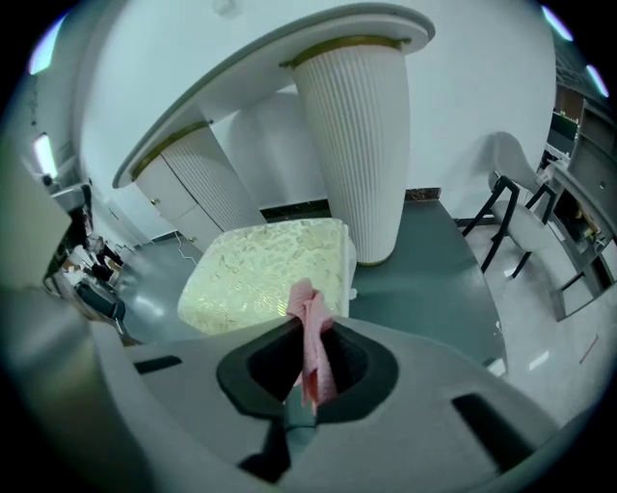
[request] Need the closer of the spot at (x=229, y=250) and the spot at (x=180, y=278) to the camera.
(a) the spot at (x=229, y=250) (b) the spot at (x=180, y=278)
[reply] a
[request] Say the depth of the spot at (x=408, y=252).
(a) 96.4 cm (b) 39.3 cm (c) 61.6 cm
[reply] c
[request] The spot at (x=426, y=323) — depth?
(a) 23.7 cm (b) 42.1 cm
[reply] b
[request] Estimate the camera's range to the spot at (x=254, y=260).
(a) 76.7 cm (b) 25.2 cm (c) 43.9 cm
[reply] b
